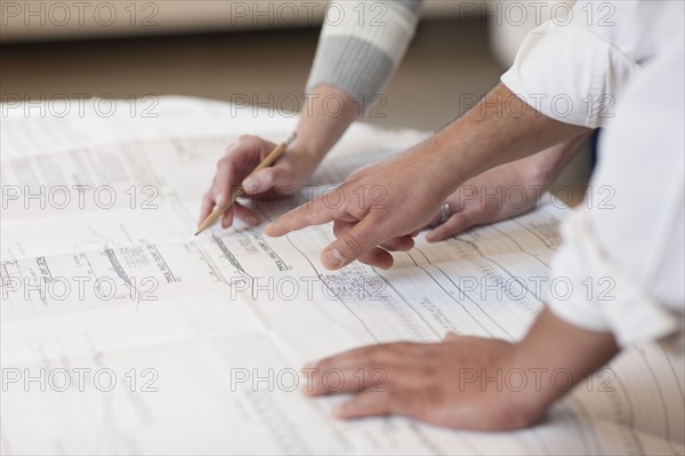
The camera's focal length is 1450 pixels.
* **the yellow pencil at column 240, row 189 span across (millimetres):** 8
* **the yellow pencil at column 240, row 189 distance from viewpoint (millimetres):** 1393
